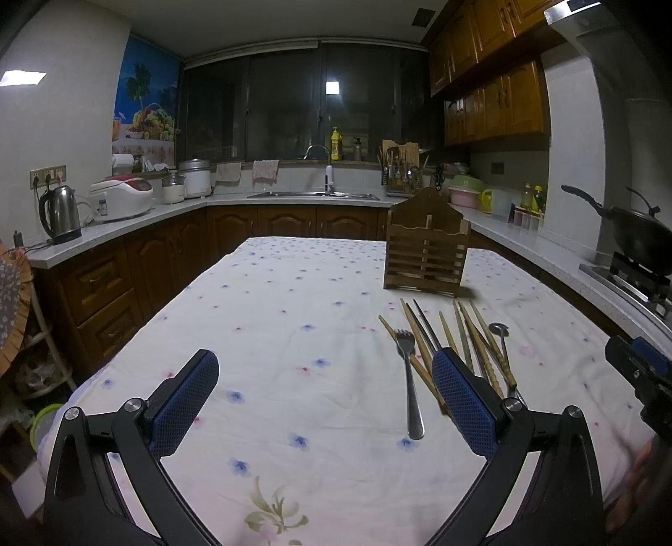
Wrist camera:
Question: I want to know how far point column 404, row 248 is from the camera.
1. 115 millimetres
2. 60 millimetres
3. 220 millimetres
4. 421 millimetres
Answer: 4

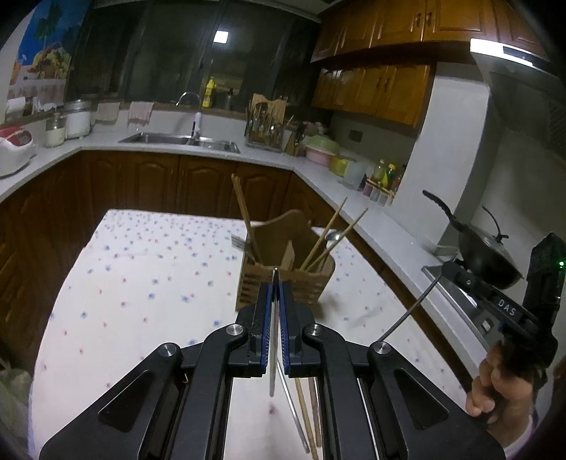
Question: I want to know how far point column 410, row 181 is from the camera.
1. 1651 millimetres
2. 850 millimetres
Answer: 2

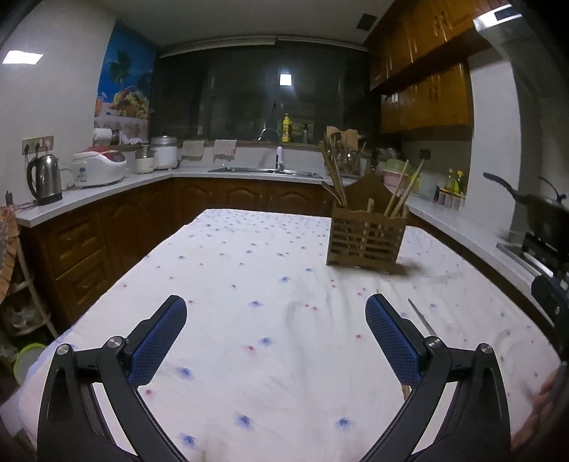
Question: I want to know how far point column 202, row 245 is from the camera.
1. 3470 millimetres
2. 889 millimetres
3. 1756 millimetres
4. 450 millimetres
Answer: 4

